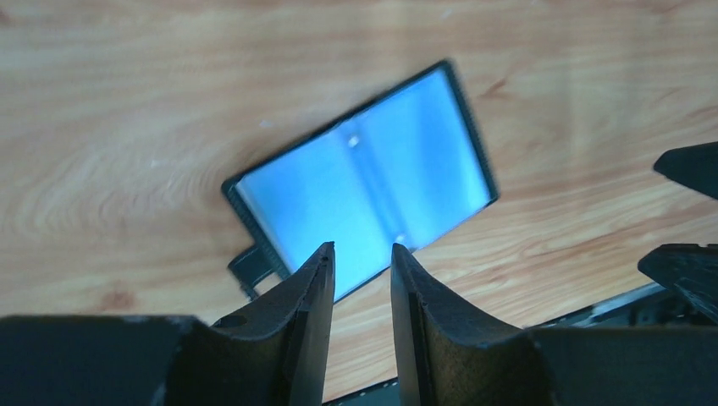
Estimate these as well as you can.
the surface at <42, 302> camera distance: 18.5 cm.
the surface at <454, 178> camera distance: 24.1 cm.
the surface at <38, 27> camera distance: 15.9 cm.
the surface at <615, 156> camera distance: 30.2 cm.
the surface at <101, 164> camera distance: 17.9 cm.
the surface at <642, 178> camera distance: 32.0 cm.
